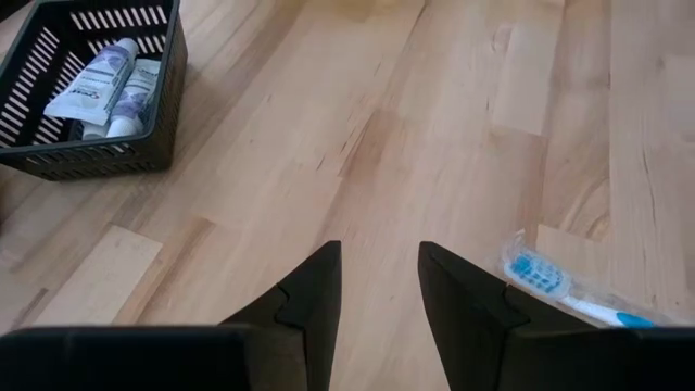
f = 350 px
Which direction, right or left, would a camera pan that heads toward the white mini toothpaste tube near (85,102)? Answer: Left
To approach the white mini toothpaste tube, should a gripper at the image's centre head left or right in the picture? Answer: Left
